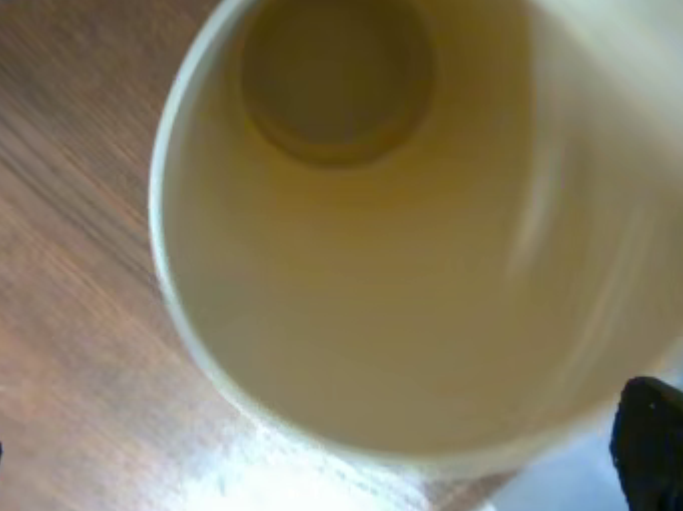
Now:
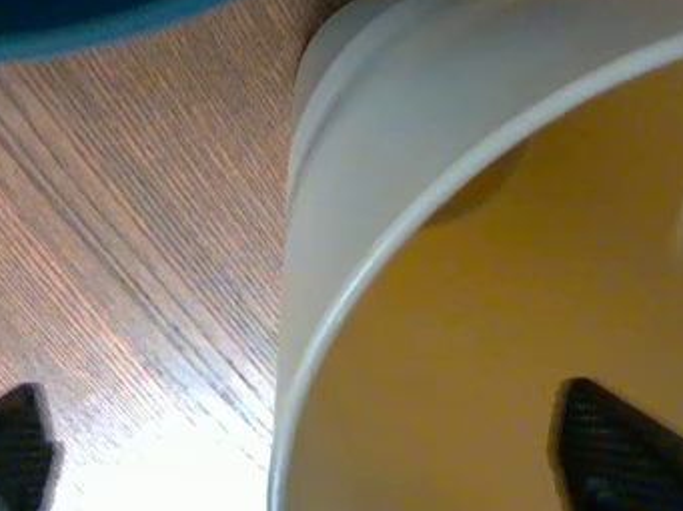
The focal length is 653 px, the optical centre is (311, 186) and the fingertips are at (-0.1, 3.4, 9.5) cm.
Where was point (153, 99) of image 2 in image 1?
[124, 104]
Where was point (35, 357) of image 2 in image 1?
[68, 349]
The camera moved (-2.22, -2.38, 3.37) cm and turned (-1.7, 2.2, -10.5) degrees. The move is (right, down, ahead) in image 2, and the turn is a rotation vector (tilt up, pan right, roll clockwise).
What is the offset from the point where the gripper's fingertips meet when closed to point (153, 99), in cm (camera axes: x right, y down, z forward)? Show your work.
Same point in image 1: (124, 104)
Lens distortion: small
Corrected for the turn = (124, 104) rotated by (1.7, -2.2, 10.5) degrees = (116, 48)
Disparity in y = 48 - 99 = -51 px
Pixels from centre = 48 - 186 = -138 px
Depth = (focal length * move down - pixels from centre * move ahead) / disparity = (653 * (-2.38) - (-138) * 3.37) / (-51) = (-1554.14 - (-465.06)) / (-51) = -1089.08 / (-51) = 21.4 cm
Right of the camera = (x - centre x) * depth / focal length = (153 - 311) * 21.4 / 653 = -5.2 cm
Down from the camera = (y - centre y) * depth / focal length = (99 - 186) * 21.4 / 653 = -2.9 cm
From the fingertips = (right, down, depth) - fingertips = (-5.2, -2.9, 21.4) - (-0.1, 3.4, 9.5) = (-5.1, -6.3, 11.9) cm
Between the fingers? no
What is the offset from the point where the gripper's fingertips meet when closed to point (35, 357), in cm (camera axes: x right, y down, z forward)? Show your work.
Same point in image 1: (68, 349)
Lens distortion: small
Corrected for the turn = (68, 349) rotated by (1.7, -2.2, 10.5) degrees = (16, 281)
Disparity in y = 281 - 357 = -76 px
Pixels from centre = 281 - 186 = 95 px
Depth = (focal length * move down - pixels from centre * move ahead) / disparity = (653 * (-2.38) - 95 * 3.37) / (-76) = (-1554.14 - 320.15) / (-76) = -1874.29 / (-76) = 24.7 cm
Right of the camera = (x - centre x) * depth / focal length = (35 - 311) * 24.7 / 653 = -10.4 cm
Down from the camera = (y - centre y) * depth / focal length = (357 - 186) * 24.7 / 653 = 6.5 cm
From the fingertips = (right, down, depth) - fingertips = (-10.4, 6.5, 24.7) - (-0.1, 3.4, 9.5) = (-10.3, 3.1, 15.2) cm
Between the fingers? no
